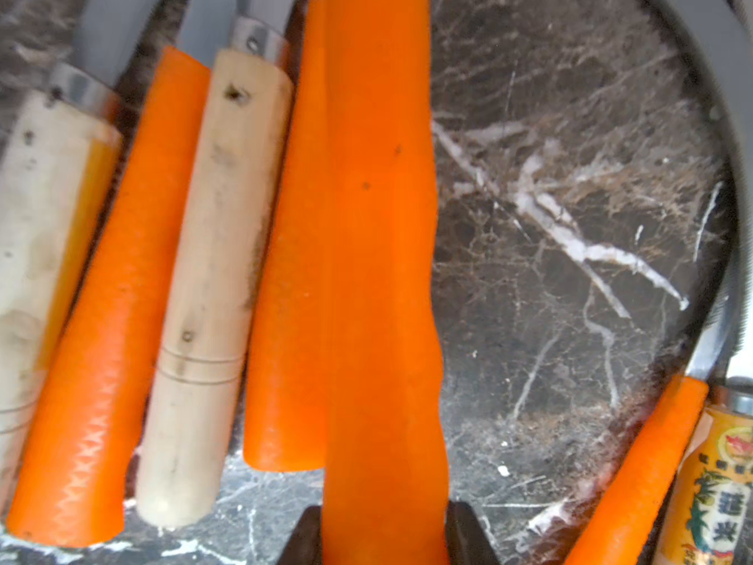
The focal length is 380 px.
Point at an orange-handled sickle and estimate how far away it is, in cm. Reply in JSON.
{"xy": [89, 415], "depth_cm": 11.3}
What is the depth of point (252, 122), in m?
0.100
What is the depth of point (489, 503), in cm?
15.6
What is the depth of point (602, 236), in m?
0.137
